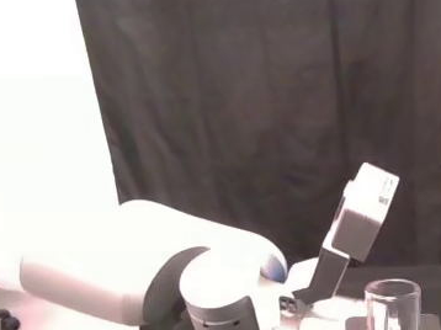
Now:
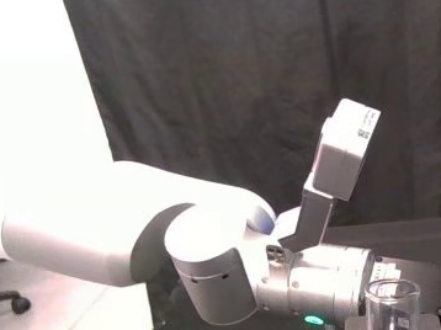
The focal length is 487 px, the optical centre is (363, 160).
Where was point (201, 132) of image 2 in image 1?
[207, 162]
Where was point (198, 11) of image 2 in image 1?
[213, 45]
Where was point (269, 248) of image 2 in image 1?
[282, 298]
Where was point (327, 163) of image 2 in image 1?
[347, 226]
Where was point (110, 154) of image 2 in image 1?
[113, 179]
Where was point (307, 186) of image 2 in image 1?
[325, 245]
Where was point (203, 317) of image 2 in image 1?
out of view
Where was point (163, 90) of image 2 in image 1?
[173, 119]
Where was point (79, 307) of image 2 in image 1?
[69, 329]
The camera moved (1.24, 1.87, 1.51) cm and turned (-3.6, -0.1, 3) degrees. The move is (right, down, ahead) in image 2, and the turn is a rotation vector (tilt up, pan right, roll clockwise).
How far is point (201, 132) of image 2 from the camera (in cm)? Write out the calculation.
Same point in image 1: (207, 162)
Lens distortion: small
With the camera's turn undone = (207, 162) rotated by (3.6, 0.1, -3) degrees = (207, 140)
Shift in y = 140 - 132 = 8 px, too small to triangulate
Estimated depth ≈ 125.0 cm
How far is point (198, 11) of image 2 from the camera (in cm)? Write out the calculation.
Same point in image 1: (213, 45)
Lens distortion: small
With the camera's turn undone = (213, 45) rotated by (3.6, 0.1, -3) degrees = (205, 20)
Shift in y = 20 - 11 = 9 px, too small to triangulate
Estimated depth ≈ 116.0 cm
